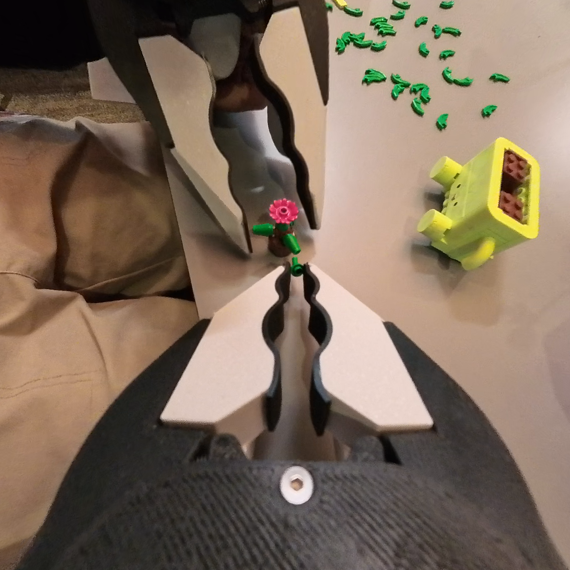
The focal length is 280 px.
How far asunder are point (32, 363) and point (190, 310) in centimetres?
10.5

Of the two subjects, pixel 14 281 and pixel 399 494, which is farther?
pixel 14 281

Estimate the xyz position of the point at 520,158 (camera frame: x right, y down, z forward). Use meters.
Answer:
(0.144, -0.077, 0.165)

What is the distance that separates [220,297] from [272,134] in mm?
119

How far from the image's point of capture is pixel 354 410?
0.065 m

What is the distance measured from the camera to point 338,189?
0.201 meters

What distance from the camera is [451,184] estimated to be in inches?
7.43

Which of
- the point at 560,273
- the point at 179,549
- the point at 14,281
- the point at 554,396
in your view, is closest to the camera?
the point at 179,549

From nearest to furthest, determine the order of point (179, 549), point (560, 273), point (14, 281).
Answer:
point (179, 549) → point (560, 273) → point (14, 281)

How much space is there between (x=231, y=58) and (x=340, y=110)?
110 millimetres

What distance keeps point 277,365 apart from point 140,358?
160mm

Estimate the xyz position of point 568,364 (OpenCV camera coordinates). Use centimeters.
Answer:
(17.3, 4.8, 16.0)

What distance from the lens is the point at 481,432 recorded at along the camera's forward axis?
59mm

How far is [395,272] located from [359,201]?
0.058 meters

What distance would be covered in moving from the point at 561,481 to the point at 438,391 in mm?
146

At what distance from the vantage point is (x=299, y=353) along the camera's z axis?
0.155 m

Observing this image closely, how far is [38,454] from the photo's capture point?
0.558 ft

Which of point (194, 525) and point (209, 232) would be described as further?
point (209, 232)

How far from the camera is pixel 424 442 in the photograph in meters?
0.058

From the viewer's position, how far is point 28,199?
23.9 cm

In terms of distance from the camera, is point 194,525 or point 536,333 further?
point 536,333

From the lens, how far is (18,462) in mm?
167

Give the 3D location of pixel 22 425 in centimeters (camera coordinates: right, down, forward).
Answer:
(-15.5, 8.4, 17.4)
